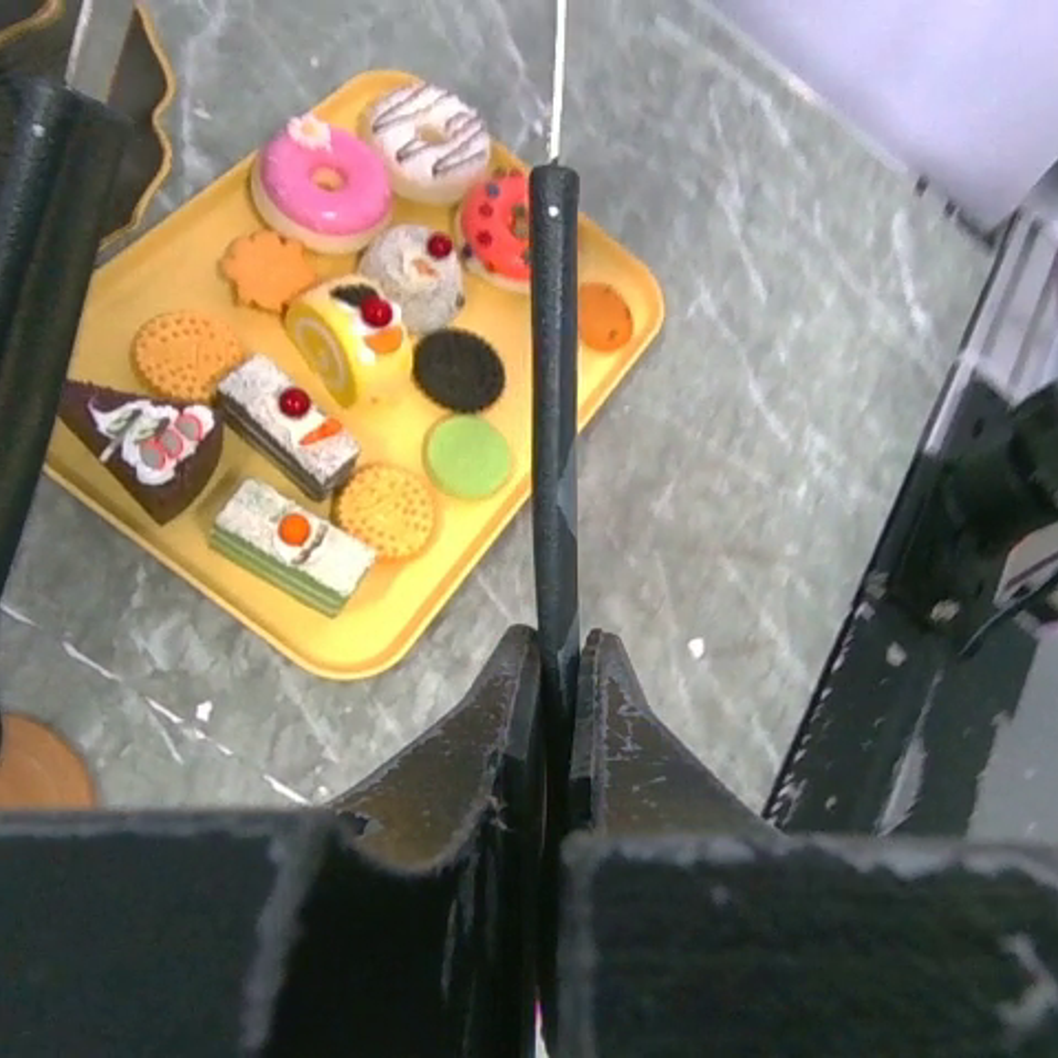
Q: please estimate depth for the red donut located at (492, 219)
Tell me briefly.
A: Maybe 51.3 centimetres.
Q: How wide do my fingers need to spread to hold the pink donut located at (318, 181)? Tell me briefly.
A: 6.8 centimetres or so.
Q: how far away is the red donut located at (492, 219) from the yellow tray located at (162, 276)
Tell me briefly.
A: ~16.9 centimetres
